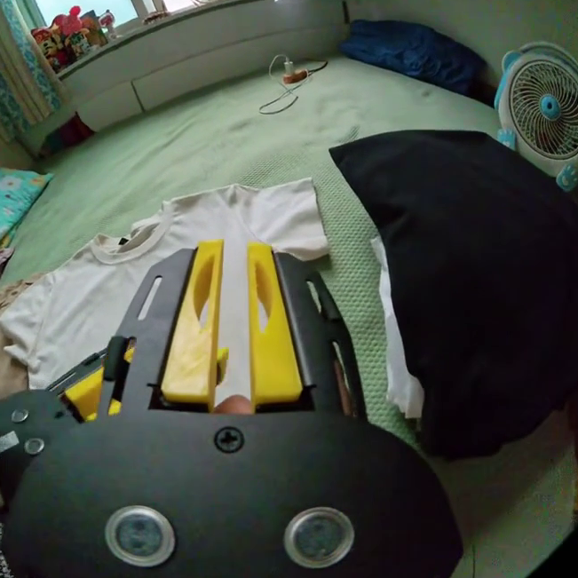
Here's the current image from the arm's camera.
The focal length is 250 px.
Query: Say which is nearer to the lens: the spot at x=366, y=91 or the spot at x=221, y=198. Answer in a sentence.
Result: Between the spot at x=221, y=198 and the spot at x=366, y=91, the nearer to the camera turns out to be the spot at x=221, y=198.
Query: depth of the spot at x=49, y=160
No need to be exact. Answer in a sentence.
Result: The camera is separated from the spot at x=49, y=160 by 94cm.
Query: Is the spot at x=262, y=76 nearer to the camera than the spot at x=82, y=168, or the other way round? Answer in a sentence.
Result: Measured from the camera, the closer of the spot at x=82, y=168 and the spot at x=262, y=76 is the spot at x=82, y=168.
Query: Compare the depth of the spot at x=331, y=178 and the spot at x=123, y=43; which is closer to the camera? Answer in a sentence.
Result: Looking at the spot at x=331, y=178 and the spot at x=123, y=43, what sits nearer the lens is the spot at x=331, y=178.
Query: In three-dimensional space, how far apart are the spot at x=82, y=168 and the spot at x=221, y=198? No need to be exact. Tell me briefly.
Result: Straight-line distance, the spot at x=82, y=168 to the spot at x=221, y=198: 90cm.
